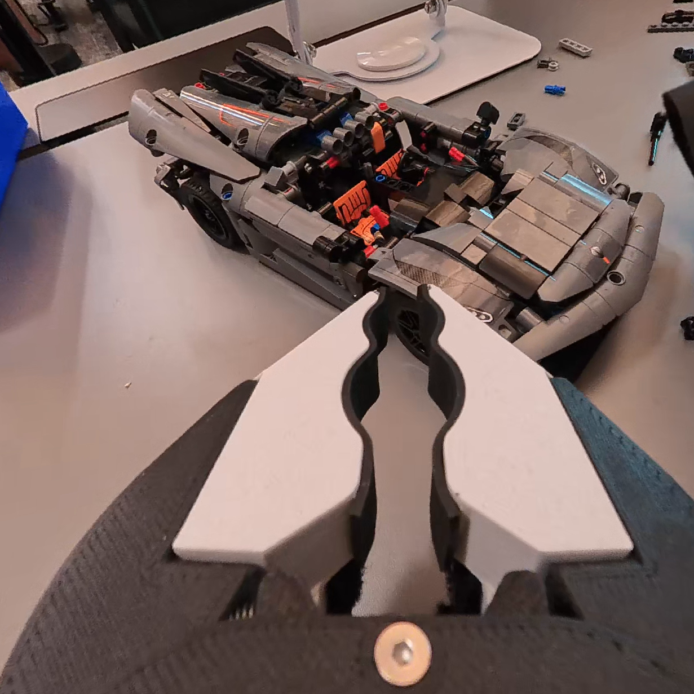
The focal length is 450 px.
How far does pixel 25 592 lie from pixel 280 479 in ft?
0.573

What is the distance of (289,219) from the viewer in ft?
0.704

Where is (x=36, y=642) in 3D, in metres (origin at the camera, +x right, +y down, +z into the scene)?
(-0.036, 0.035, 0.060)

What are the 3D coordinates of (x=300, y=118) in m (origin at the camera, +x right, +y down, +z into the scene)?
(-0.020, -0.113, 0.226)

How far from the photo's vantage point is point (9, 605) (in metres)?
0.191

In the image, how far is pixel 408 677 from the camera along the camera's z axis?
0.051 meters

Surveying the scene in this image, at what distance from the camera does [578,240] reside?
172mm

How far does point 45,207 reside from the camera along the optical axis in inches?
14.54

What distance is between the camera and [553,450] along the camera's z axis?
74mm

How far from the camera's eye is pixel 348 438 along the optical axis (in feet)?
0.268

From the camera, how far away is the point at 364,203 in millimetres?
242

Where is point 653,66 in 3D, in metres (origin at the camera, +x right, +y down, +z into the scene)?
(0.238, -0.216, 0.316)

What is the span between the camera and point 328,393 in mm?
92
